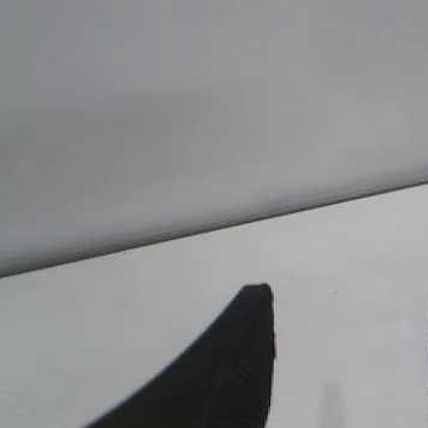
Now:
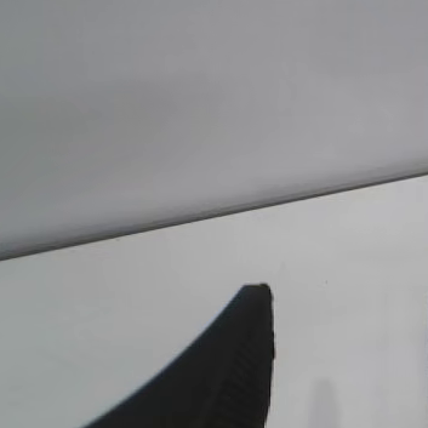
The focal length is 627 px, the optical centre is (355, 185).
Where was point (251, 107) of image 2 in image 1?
[253, 118]
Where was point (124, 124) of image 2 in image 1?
[129, 137]
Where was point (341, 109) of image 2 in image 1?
[341, 118]
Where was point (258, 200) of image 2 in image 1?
[263, 210]
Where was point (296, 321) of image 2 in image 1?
[302, 328]
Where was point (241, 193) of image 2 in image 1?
[246, 203]
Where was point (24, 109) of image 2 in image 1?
[33, 125]
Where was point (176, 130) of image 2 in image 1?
[180, 142]
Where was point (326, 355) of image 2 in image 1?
[332, 361]
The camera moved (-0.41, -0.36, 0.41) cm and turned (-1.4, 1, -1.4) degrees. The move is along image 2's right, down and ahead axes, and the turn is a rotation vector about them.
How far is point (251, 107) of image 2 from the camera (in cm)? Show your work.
In image 1: (253, 118)
Lens distortion: small
With the camera's turn undone = (253, 118) rotated by (1.4, -1, 1.4) degrees = (243, 100)
Shift in x = 243 - 251 = -8 px, too small to triangulate
Estimated depth: about 26.8 cm
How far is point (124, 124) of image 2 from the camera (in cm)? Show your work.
In image 1: (129, 137)
Lens distortion: small
With the camera's turn undone = (129, 137) rotated by (1.4, -1, 1.4) degrees = (117, 116)
Shift in y = 116 - 124 = -8 px, too small to triangulate
Estimated depth: about 25.5 cm
